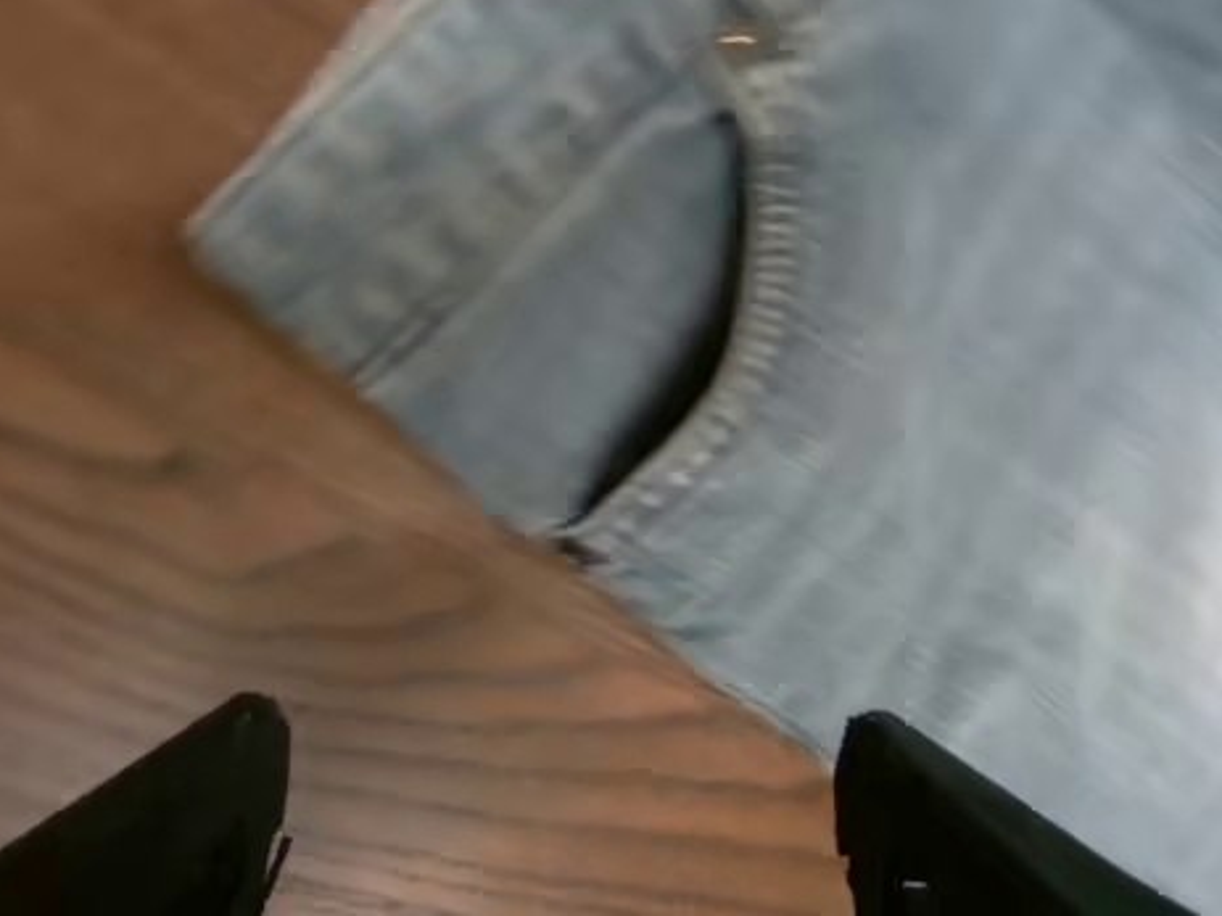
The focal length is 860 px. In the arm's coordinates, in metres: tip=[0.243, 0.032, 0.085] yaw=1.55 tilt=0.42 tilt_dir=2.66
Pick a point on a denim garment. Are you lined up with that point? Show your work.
Denim garment: at (980, 201)
Where the gripper would land: (481, 560)
Gap right in the image ≈ 0.118 m
Gap up in the image ≈ 0.082 m
Image right, in the arm's axes = (cos(yaw), sin(yaw)) = (cos(1.55), sin(1.55)) = (0.021, 1.000)
Image up, in the arm's axes = (-sin(yaw), cos(yaw)) = (-1.000, 0.021)
Move = gap right × image right + gap up × image up = 0.118 × (0.021, 1.000) + 0.082 × (-1.000, 0.021) = (-0.080, 0.120) m
Goal = tip + move = (0.243, 0.032) + (-0.080, 0.120) = (0.163, 0.152) m
Distance to move = √((-0.080)² + 0.120²) = 0.144 m
Lined up (within 0.02 m)? 0.144 ≥ 0.02, so no
